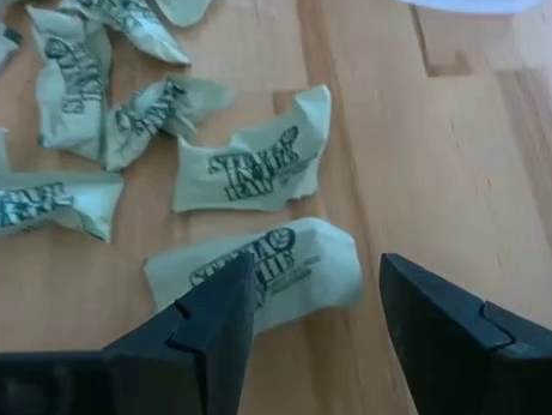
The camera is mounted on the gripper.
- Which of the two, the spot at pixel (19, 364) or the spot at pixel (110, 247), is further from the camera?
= spot at pixel (110, 247)
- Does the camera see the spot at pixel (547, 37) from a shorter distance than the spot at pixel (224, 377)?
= no
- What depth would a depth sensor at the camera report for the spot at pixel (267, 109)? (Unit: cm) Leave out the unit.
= 13.6
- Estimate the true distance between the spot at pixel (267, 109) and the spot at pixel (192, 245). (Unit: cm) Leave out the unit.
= 5.3
